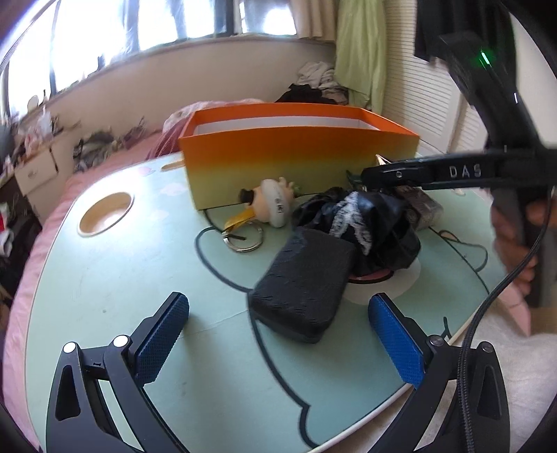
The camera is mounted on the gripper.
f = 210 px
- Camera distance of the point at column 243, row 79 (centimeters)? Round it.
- 113 centimeters
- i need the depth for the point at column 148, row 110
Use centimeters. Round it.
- 102 centimeters
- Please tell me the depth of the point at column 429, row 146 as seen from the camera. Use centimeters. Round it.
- 83 centimeters
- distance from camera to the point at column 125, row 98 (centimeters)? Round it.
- 89 centimeters
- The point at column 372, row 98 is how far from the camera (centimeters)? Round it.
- 93 centimeters
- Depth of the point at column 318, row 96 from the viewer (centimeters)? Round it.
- 111 centimeters
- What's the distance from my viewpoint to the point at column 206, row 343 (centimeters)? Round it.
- 10 centimeters
